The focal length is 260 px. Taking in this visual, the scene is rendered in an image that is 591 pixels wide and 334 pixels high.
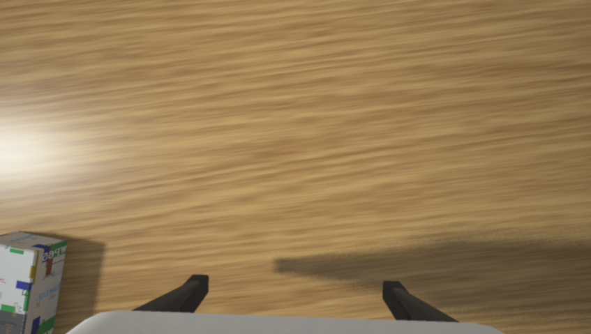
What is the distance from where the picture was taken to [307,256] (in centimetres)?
17.0

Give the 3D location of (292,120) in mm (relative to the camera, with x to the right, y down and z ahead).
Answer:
(-2, -30, 168)

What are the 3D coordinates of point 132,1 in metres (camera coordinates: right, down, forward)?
(-0.106, -0.108, 0.168)

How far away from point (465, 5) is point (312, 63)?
0.341ft

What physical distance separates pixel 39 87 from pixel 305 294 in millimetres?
222

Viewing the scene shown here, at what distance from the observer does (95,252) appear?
172 mm

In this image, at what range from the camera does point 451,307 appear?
0.17m

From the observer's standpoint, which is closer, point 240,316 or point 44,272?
point 240,316

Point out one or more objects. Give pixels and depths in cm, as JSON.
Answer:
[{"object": "box", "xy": [29, 282], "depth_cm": 15.2}]

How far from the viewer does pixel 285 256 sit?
17.0 centimetres

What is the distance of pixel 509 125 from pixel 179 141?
213 millimetres

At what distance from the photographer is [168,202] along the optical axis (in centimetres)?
17.1

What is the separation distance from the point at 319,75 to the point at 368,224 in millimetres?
102

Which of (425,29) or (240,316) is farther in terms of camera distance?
(425,29)

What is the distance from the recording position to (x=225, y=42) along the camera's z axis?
0.550 feet

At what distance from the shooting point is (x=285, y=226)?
6.69 inches

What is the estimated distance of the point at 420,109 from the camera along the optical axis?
167mm
